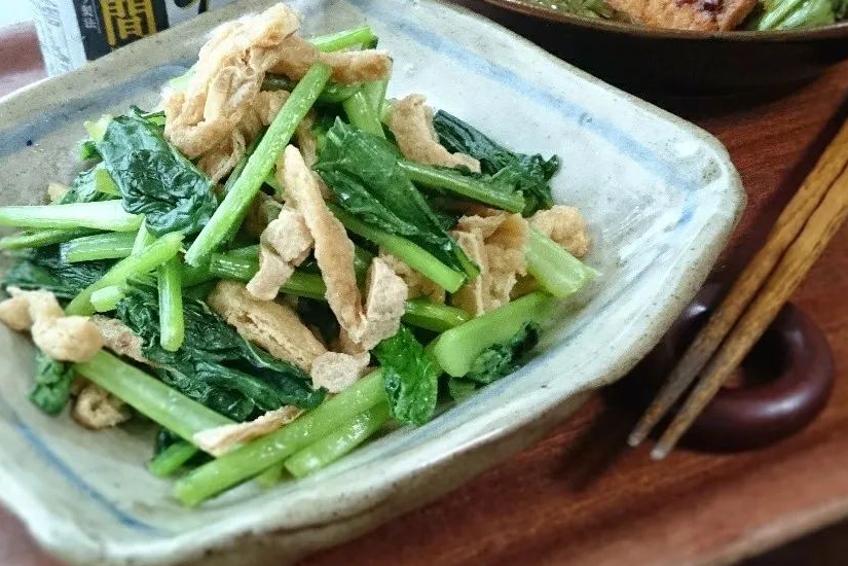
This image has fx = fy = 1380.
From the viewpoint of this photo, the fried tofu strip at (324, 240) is 30.2 cm away.
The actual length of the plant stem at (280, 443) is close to 4.9 cm.
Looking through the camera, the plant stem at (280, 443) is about 28.8 cm away.
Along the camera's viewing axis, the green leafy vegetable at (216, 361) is 30.5 cm out.
